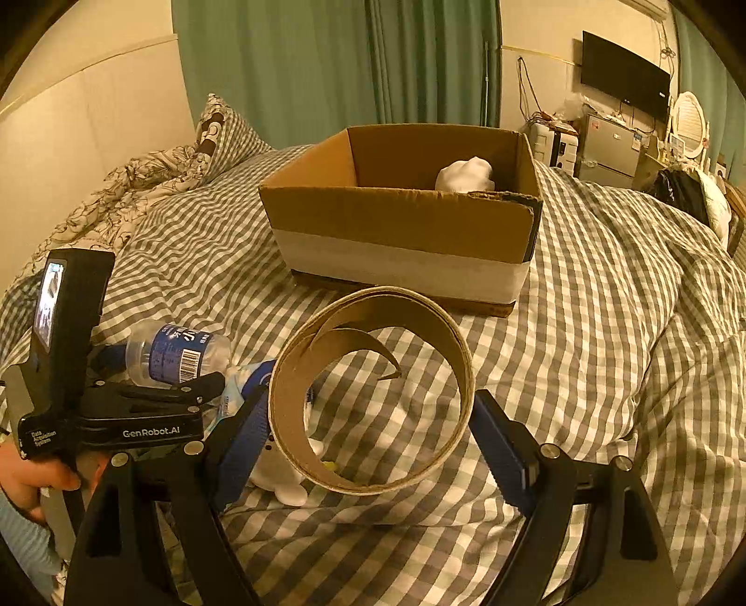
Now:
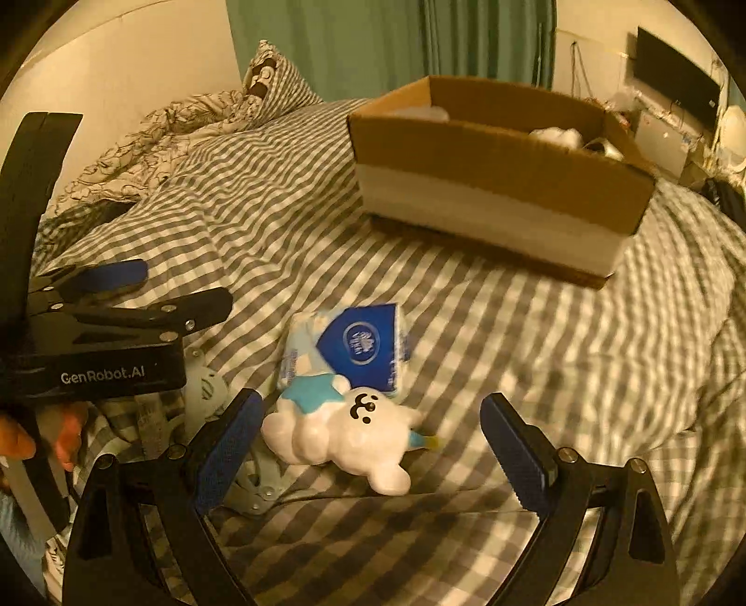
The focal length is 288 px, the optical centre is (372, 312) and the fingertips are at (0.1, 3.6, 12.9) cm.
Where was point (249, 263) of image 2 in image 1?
[197, 323]
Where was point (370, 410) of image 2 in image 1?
[272, 440]
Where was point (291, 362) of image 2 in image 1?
[224, 407]
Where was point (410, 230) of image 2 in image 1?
[325, 284]
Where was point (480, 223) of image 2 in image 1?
[385, 271]
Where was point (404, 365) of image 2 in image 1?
[308, 405]
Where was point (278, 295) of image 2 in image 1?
[220, 352]
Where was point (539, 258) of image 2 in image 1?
[440, 296]
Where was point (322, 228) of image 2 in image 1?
[255, 288]
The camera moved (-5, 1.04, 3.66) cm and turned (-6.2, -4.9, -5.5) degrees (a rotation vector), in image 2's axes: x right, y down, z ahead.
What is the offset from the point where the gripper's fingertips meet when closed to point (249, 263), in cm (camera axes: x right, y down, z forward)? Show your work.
In image 1: (197, 323)
Lens distortion: too large to triangulate
Depth ≈ 24.2 cm
Right of the camera ≈ -11.2 cm
Down from the camera ≈ -4.5 cm
Offset = (right, down, depth) - fingertips = (-11.2, -4.5, 24.2) - (0.1, 3.6, 12.9) = (-11.3, -8.1, 11.3) cm
Between the fingers? no
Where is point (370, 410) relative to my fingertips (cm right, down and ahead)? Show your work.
In image 1: (272, 440)
Lens distortion: too large to triangulate
Depth ≈ 11.9 cm
Right of the camera ≈ -0.1 cm
Down from the camera ≈ 4.2 cm
Offset = (right, down, depth) - fingertips = (-0.1, 4.2, 11.9) - (0.1, 3.6, 12.9) = (-0.2, 0.6, -1.0) cm
Between the fingers? yes
